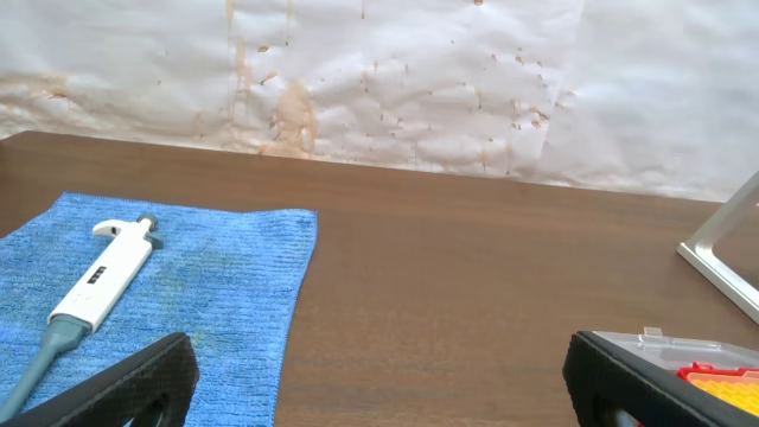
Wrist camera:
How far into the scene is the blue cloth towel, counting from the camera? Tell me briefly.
The estimated depth of the blue cloth towel from the camera is 35.2 centimetres.
